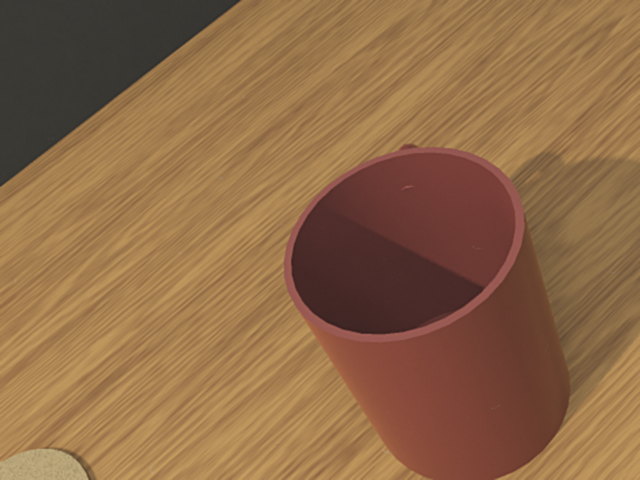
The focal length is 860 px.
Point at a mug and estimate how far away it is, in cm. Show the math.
Position in the image: (416, 273)
Edge pixels: (357, 166), (532, 459)
Size in the image = √((532 − 357)² + (459 − 166)²) = 341 px
Real size ≈ 14.1 cm
Distance = focal length × real size ÷ size in the image = 860 × 14.1 ÷ 341 = 35.6 cm
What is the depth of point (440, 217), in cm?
36.5
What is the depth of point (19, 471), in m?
0.449
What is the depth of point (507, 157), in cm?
47.4
